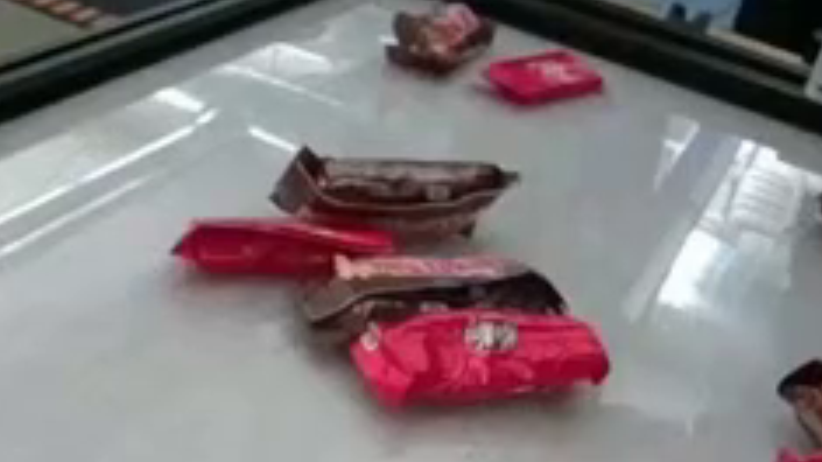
Quick check: width of the red candy bar at pixel (x=470, y=355) (centimetres)? Number only. 2.9
